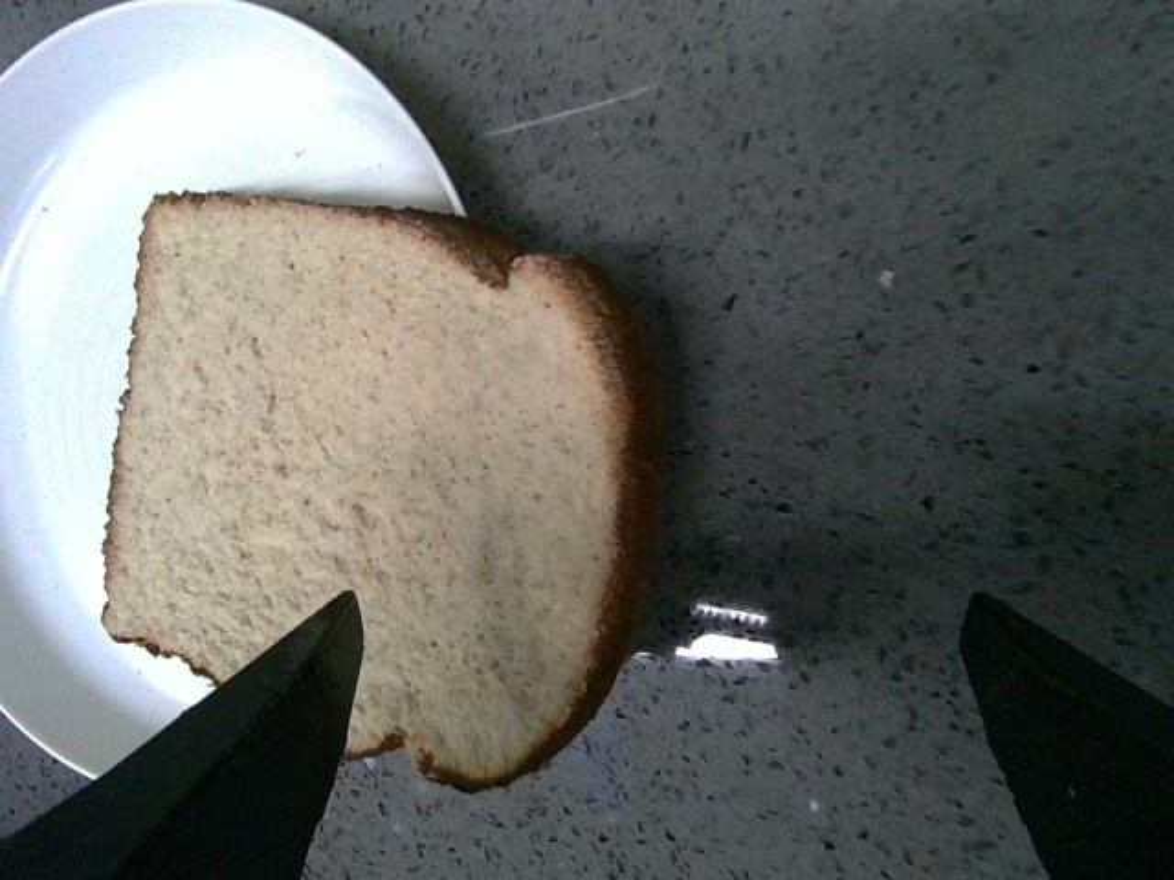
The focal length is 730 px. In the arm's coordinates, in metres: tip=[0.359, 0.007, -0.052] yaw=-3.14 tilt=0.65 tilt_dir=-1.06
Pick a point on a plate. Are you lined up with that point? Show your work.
Plate: at (156, 96)
Going straight down, the gripper lands at: (708, 570)
Offset right in the picture ≈ -0.133 m
Offset up in the picture ≈ 0.108 m
Picture right, in the arm's axes = (cos(yaw), sin(yaw)) = (cos(-3.14), sin(-3.14)) = (-1.000, -0.002)
Picture up, in the arm's axes = (-sin(yaw), cos(yaw)) = (0.002, -1.000)
Move = offset right * picture right + offset up * picture up = -0.133 * (-1.000, -0.002) + 0.108 * (0.002, -1.000) = (0.133, -0.108) m
Goal = tip + move = (0.359, 0.007) + (0.133, -0.108) = (0.492, -0.101) m
Length of the move = sqrt(0.133^2 + (-0.108)^2) = 0.171 m
Lined up (within 0.02 m)? 0.171 >= 0.02, so no
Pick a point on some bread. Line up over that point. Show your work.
Bread: at (389, 407)
Going straight down, the gripper lands at: (708, 570)
Offset right in the picture ≈ -0.053 m
Offset up in the picture ≈ 0.030 m
Picture right, in the arm's axes = (cos(yaw), sin(yaw)) = (cos(-3.14), sin(-3.14)) = (-1.000, -0.002)
Picture up, in the arm's axes = (-sin(yaw), cos(yaw)) = (0.002, -1.000)
Move = offset right * picture right + offset up * picture up = -0.053 * (-1.000, -0.002) + 0.030 * (0.002, -1.000) = (0.053, -0.030) m
Goal = tip + move = (0.359, 0.007) + (0.053, -0.030) = (0.412, -0.023) m
Length of the move = sqrt(0.053^2 + (-0.030)^2) = 0.061 m
Lined up before the move (within 0.02 m)? 0.061 >= 0.02, so no
